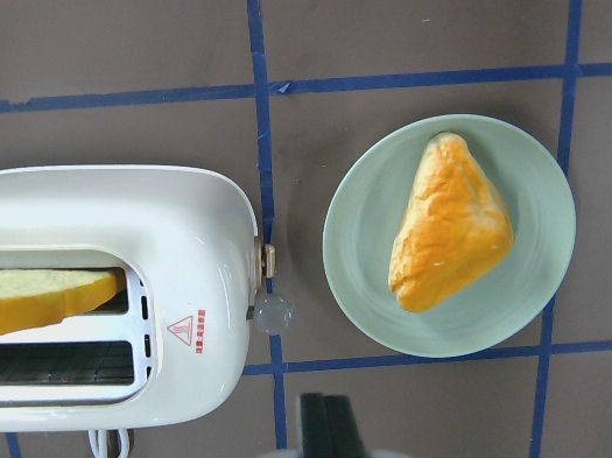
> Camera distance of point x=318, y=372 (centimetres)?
47.9 centimetres
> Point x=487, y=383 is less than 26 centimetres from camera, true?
nope
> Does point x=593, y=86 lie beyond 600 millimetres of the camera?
nope
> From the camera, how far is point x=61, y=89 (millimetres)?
399 millimetres
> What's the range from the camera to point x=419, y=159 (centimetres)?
42.5 centimetres
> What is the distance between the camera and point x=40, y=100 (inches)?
15.8 inches
